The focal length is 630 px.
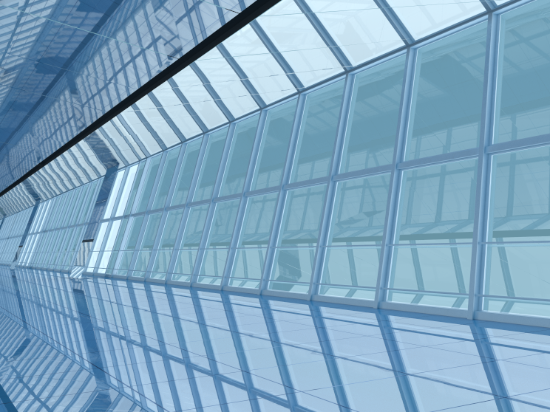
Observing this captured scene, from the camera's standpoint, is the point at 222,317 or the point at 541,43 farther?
the point at 541,43

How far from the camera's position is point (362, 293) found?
43968 mm

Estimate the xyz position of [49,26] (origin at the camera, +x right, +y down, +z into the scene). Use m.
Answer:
(-3.02, -2.33, 7.99)

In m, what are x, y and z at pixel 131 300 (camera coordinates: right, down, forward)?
(-2.96, 1.86, 13.70)

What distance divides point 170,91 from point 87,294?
23.1ft

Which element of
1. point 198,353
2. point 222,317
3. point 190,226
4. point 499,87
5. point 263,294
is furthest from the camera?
point 499,87

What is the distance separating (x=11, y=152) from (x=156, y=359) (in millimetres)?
13322

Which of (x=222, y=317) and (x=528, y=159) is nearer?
(x=222, y=317)

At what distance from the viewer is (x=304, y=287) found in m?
40.3

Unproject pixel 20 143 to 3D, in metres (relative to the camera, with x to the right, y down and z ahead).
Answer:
(-6.71, -1.60, 16.44)

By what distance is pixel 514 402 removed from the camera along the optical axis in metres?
4.61

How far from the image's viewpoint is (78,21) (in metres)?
7.67

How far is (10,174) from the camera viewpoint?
22350 mm

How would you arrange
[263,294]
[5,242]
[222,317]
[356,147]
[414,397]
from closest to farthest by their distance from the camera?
[414,397] < [222,317] < [263,294] < [356,147] < [5,242]

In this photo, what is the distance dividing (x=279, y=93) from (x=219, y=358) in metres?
8.73

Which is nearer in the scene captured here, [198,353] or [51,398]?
[51,398]

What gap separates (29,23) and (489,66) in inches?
268

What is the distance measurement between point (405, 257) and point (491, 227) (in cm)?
969

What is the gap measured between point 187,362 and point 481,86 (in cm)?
5208

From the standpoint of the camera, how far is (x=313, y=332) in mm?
8159

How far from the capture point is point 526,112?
180 ft

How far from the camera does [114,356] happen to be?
272 inches

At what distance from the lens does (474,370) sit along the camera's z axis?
18.6 feet
